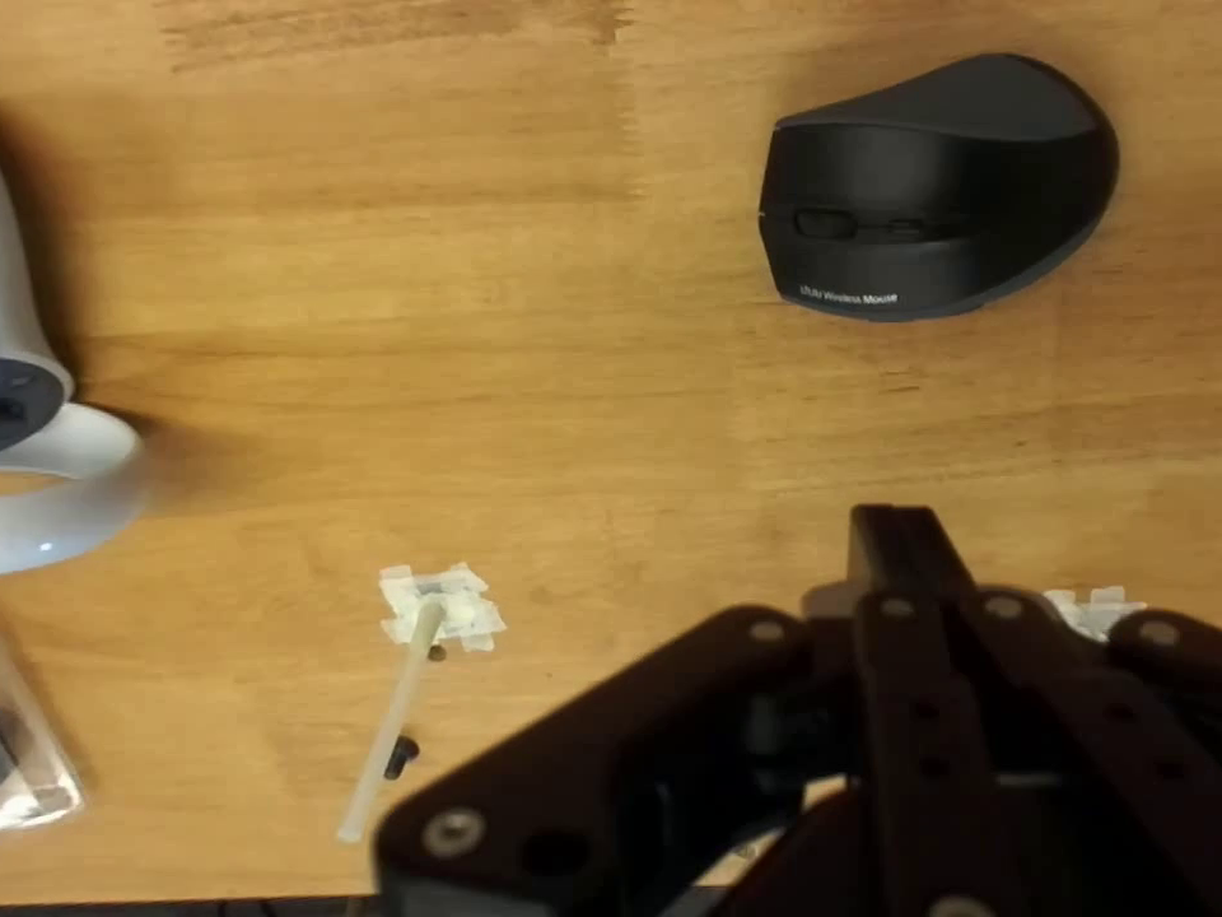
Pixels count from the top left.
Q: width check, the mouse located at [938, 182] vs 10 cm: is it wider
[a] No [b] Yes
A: a
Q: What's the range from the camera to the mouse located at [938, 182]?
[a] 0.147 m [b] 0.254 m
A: b
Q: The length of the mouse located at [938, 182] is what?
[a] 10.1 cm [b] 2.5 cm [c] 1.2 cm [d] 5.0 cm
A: a
